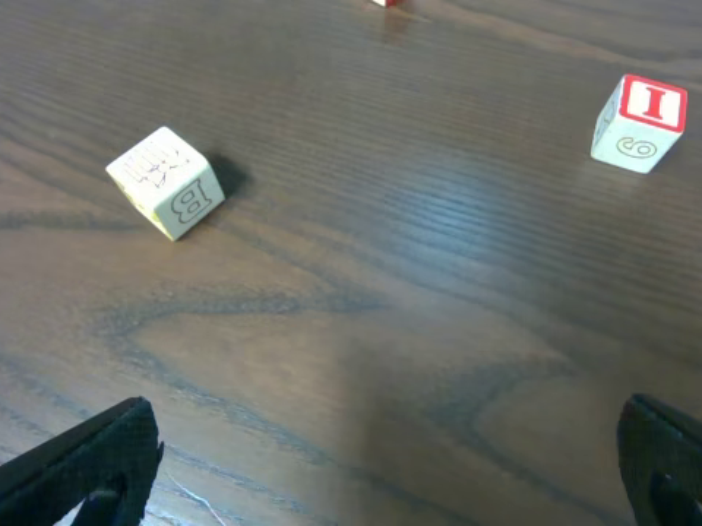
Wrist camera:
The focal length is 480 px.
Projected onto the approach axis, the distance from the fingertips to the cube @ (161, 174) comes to 4.5 inches.
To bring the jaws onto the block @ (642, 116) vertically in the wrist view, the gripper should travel 1.7 inches up.
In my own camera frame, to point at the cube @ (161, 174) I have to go up.
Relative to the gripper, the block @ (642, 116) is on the right.
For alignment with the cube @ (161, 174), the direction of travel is left.
